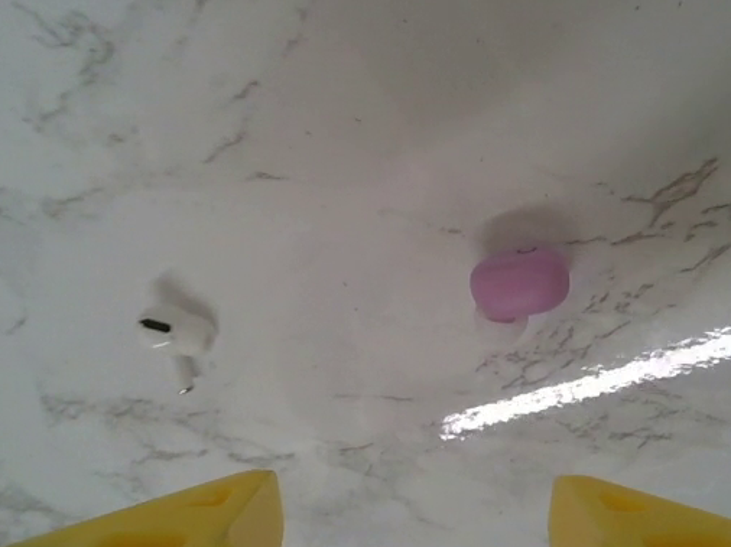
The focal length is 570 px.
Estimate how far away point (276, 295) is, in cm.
16.3
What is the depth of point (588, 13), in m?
0.105
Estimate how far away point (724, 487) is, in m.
0.133
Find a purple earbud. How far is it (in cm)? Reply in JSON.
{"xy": [519, 285], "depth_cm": 11.9}
